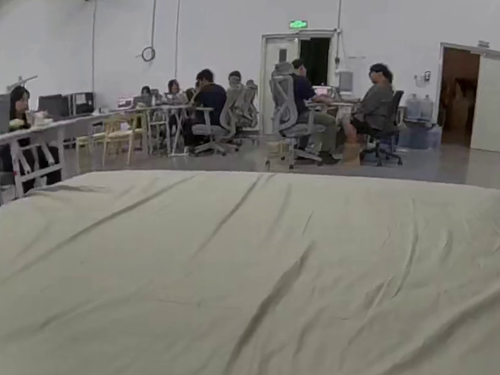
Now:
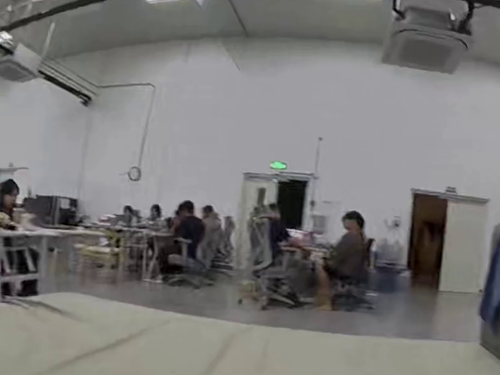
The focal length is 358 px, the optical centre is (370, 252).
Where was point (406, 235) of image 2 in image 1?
[436, 90]
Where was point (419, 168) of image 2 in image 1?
[449, 22]
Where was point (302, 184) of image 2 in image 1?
[325, 41]
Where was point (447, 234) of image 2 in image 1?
[480, 90]
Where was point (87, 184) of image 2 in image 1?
[100, 76]
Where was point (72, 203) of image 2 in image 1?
[88, 97]
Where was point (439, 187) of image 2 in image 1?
[470, 41]
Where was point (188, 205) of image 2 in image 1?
[207, 74]
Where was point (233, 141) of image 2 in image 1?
[248, 5]
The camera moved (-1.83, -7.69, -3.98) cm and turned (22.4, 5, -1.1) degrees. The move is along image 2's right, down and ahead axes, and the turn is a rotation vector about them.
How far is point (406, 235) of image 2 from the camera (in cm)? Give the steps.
Match in image 1: (436, 90)
Lens distortion: too large to triangulate
Depth ≈ 736.8 cm
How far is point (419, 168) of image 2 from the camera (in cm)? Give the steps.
Match in image 1: (449, 22)
Lens distortion: too large to triangulate
Depth ≈ 736.0 cm
